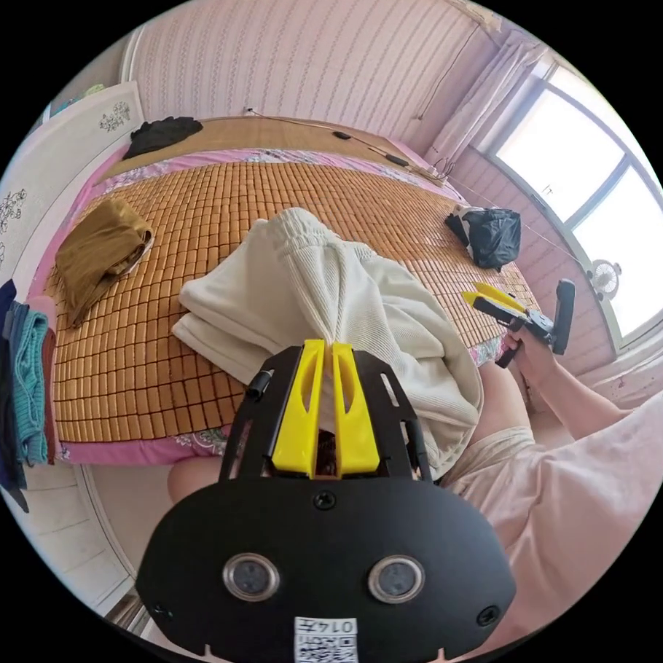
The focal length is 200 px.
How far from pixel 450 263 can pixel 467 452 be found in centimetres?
55.5

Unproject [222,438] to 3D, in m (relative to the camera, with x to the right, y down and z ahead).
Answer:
(-0.159, 0.155, 0.249)

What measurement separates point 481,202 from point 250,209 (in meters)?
1.956

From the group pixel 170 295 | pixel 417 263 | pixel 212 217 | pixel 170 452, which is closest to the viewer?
pixel 170 452

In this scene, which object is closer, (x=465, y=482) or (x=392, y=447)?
(x=392, y=447)

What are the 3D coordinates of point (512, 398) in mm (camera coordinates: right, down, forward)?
(416, 150, 343)

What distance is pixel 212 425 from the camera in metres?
0.241

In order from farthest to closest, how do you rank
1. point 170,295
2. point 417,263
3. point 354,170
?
point 354,170, point 417,263, point 170,295

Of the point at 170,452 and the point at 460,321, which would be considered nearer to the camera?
the point at 170,452

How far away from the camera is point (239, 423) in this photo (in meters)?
0.069

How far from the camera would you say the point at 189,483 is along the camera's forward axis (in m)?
0.195

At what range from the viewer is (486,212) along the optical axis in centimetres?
56.1

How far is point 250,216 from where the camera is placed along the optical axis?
42.7 cm

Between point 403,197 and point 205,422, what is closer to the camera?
point 205,422

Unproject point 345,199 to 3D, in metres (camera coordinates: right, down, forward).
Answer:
(0.045, -0.418, 0.572)

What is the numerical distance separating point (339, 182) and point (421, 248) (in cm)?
36.9

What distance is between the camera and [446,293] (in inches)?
20.05

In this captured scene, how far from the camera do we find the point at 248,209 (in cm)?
43.6

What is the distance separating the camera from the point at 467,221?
23.77 inches

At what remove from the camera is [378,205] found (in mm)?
611

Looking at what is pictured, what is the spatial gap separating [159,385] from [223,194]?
0.498 metres

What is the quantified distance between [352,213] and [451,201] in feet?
2.682

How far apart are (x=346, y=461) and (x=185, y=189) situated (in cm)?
73.1
